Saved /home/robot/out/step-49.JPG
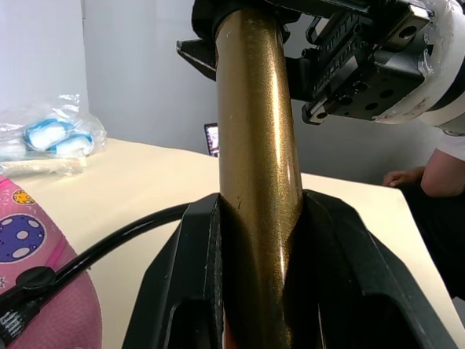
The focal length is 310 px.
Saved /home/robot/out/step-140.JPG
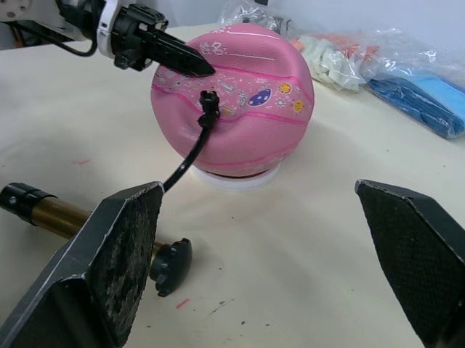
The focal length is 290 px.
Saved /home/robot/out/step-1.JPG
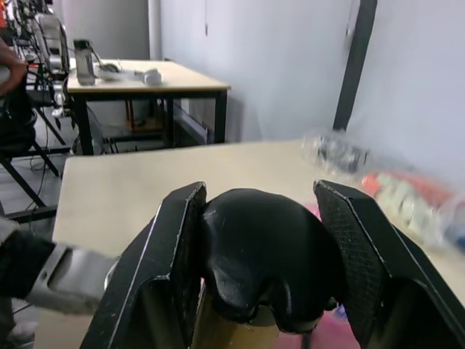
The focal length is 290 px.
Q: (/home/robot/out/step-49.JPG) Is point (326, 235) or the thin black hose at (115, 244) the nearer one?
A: point (326, 235)
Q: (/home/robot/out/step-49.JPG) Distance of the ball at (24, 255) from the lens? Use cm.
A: 14.5 centimetres
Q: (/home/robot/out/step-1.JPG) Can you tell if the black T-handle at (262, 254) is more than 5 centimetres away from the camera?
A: yes
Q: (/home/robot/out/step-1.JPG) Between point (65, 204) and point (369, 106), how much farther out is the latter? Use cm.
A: 39.9 centimetres
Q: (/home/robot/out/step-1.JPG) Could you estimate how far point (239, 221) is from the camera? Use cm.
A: 7.4 centimetres
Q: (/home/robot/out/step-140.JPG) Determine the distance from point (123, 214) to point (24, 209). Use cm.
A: 24.0 centimetres
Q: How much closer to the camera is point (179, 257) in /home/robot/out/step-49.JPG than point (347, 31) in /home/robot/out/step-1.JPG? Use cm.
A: 94.3 centimetres
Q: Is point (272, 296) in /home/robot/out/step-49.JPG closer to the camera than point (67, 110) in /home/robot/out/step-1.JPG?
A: yes
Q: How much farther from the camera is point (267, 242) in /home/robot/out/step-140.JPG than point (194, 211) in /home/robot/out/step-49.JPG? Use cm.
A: 18.3 centimetres
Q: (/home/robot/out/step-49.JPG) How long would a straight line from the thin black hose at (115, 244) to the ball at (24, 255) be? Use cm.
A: 4.1 centimetres
